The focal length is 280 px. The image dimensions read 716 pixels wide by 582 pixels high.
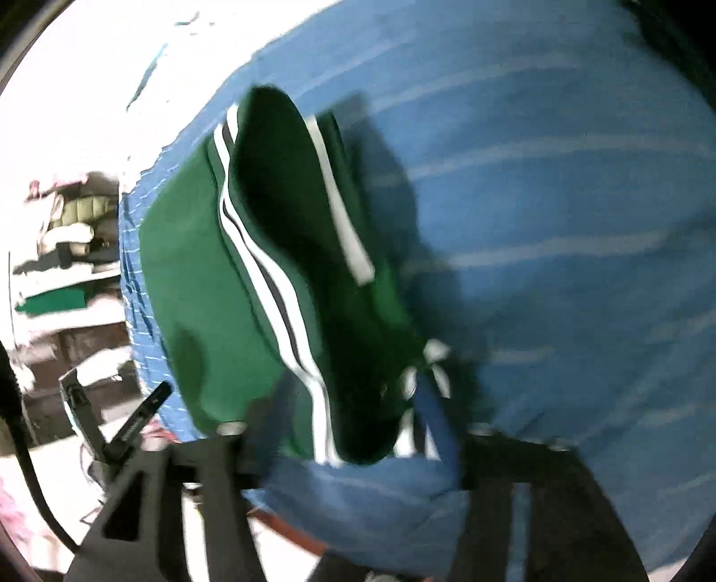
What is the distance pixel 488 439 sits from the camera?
7.0 cm

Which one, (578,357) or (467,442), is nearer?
(467,442)

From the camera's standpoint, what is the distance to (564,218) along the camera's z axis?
0.368 ft

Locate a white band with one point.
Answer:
(345, 215)

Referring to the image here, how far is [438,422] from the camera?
8.5 centimetres

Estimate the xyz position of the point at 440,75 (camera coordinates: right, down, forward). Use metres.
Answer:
(0.054, -0.149, 0.130)

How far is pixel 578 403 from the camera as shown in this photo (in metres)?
0.113

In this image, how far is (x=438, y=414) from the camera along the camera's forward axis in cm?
8.8

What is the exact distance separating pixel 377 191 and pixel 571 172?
12.3 cm

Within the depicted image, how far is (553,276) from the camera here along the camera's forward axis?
0.120 m

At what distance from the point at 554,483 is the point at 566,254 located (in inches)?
4.55

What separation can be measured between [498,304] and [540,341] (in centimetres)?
3.2

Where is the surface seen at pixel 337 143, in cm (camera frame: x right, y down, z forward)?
(-1.3, -10.2, 15.8)

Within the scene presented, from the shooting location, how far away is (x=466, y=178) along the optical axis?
13.9 cm

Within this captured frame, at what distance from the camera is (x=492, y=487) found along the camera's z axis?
2.07 inches

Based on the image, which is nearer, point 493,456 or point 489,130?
point 493,456
